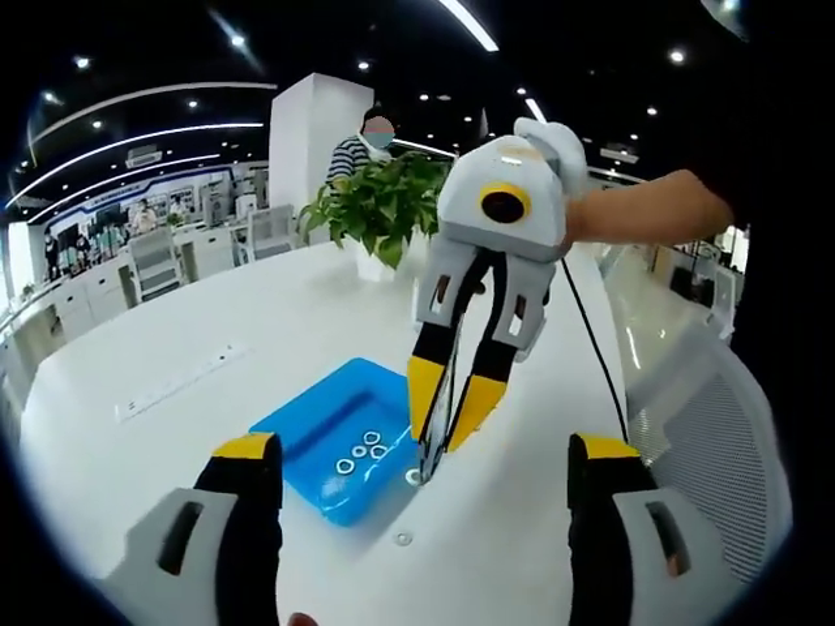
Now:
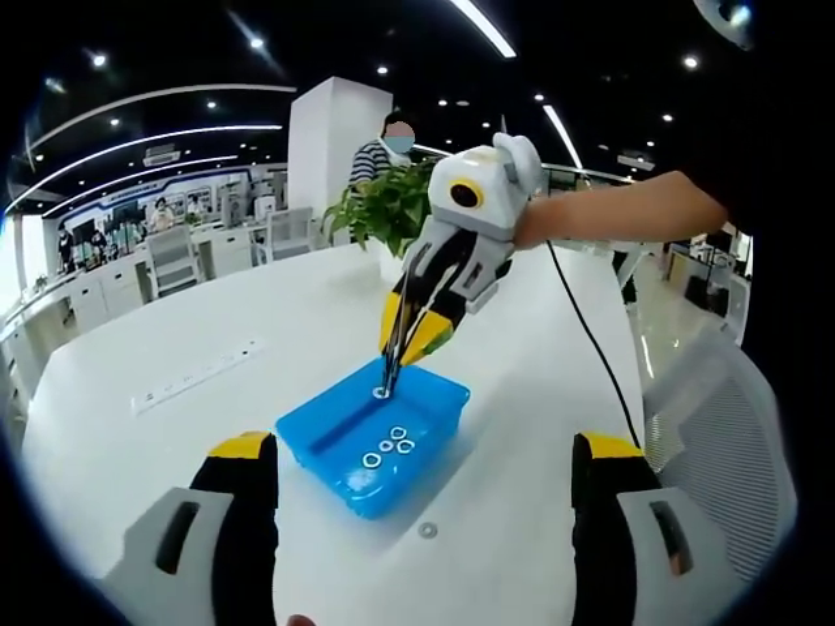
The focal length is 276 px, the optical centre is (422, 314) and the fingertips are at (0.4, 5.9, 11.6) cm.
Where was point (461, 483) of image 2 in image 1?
[436, 488]
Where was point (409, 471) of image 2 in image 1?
[381, 477]
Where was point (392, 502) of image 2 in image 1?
[365, 509]
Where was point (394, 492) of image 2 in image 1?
[367, 499]
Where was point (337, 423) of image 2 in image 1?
[311, 428]
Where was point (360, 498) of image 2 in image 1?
[331, 508]
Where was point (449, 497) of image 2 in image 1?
[426, 502]
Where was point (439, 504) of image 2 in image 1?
[413, 510]
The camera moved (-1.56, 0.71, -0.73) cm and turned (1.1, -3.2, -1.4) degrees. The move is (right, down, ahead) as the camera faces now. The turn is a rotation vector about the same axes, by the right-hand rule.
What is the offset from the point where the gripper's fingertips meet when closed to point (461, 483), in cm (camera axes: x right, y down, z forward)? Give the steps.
Match in image 1: (436, 488)
Lens distortion: too large to triangulate
Depth by eye: about 22.8 cm
Right of the camera: about 3.7 cm
Down from the camera: about 16.3 cm
Offset = (right, down, depth) - fingertips = (3.7, 16.3, 22.8) - (0.4, 5.9, 11.6) = (3.3, 10.4, 11.2) cm
If I closed now, would that point be between the fingertips? no
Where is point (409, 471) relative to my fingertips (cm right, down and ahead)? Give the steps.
Match in image 1: (381, 477)
Lens distortion: too large to triangulate
Depth by eye: about 21.2 cm
Right of the camera: about -1.2 cm
Down from the camera: about 13.7 cm
Offset = (right, down, depth) - fingertips = (-1.2, 13.7, 21.2) - (0.4, 5.9, 11.6) = (-1.6, 7.8, 9.6) cm
If I closed now, would that point be between the fingertips? no
